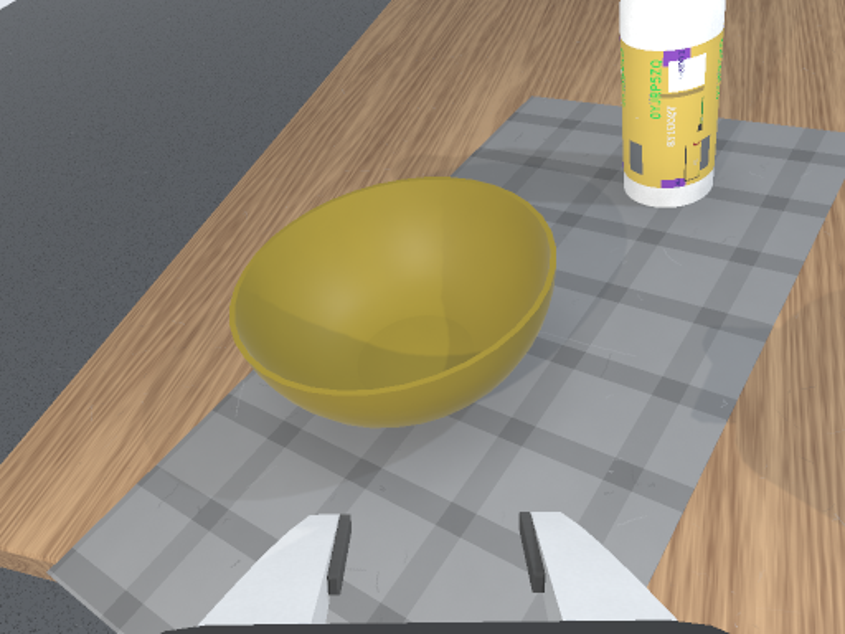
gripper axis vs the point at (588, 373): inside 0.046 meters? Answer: No.
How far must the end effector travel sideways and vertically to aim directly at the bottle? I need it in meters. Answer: Right 0.140 meters, then up 0.079 meters.
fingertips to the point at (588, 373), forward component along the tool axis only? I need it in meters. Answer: 0.235 meters.
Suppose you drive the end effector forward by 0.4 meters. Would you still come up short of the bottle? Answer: No.
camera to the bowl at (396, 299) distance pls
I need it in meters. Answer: 0.452 meters.
